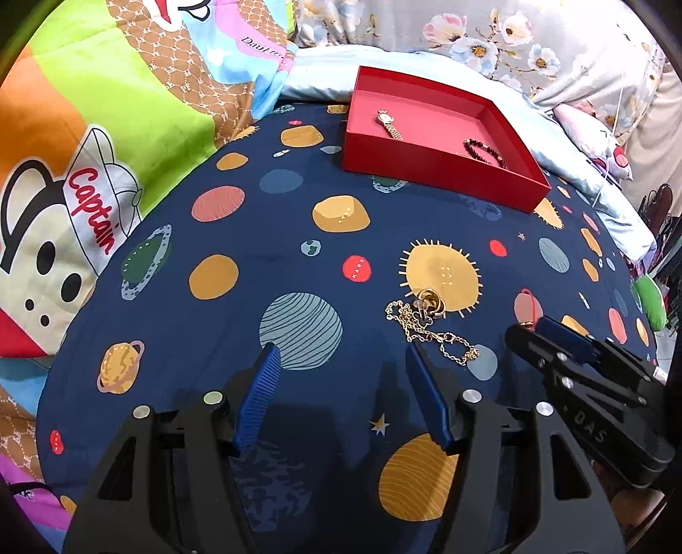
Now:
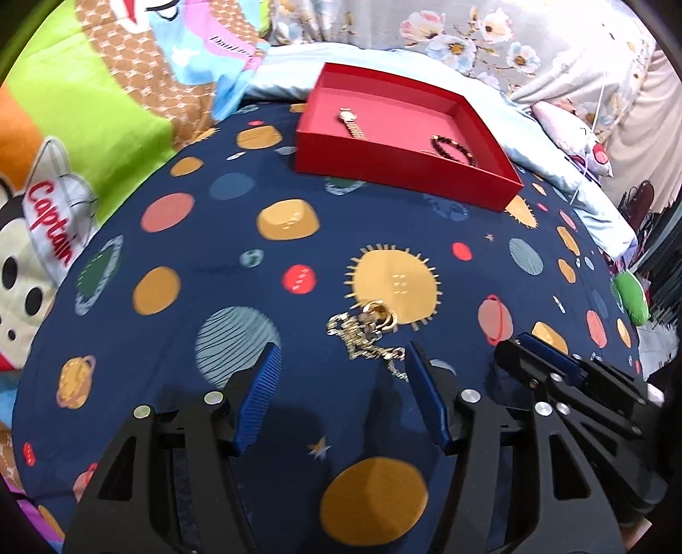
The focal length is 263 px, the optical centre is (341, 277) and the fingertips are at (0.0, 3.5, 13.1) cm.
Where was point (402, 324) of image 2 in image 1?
[450, 311]
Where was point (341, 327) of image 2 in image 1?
[398, 312]
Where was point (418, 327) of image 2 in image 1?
[464, 315]
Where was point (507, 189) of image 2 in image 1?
[536, 191]
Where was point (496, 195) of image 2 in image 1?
[525, 196]
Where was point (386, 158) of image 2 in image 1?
[425, 159]
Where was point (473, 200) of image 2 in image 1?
[505, 201]
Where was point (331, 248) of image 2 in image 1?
[383, 241]
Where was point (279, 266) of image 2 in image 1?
[336, 257]
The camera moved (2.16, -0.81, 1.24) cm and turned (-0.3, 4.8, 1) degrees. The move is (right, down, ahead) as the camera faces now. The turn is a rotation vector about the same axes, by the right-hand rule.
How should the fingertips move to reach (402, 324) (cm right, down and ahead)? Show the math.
Same point in image 1: (450, 311)
Lens distortion: too large to triangulate
Depth ~ 15.7 cm
Right of the camera ~ 3.8 cm
Down from the camera ~ 2.9 cm
From the fingertips = (right, down, depth) - fingertips = (3.8, 2.9, 15.7) - (0.0, 3.5, 13.1) = (3.8, -0.6, 2.6) cm
Between the fingers? no
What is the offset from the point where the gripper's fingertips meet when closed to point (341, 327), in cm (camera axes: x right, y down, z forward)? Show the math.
Same point in image 1: (398, 312)
Lens distortion: small
With the camera's turn undone = (398, 312) rotated by (0.3, -4.8, -1) degrees = (376, 309)
Parallax in x = 376 - 341 = 35 px
Pixels from centre = 376 - 341 = 35 px
Depth = (focal length * move right - pixels from centre * move ahead) / parallax = (263 * 2.16 - 35 * 1.24) / 35 = (568.08 - 43.4) / 35 = 524.68 / 35 = 15.0 cm
Right of the camera = (x - centre x) * depth / focal length = (341 - 341) * 15.0 / 263 = 0.0 cm
Down from the camera = (y - centre y) * depth / focal length = (327 - 277) * 15.0 / 263 = 2.9 cm
From the fingertips = (right, down, depth) - fingertips = (0.0, 2.9, 15.0) - (0.0, 3.5, 13.1) = (0.0, -0.6, 1.9) cm
Between the fingers? no
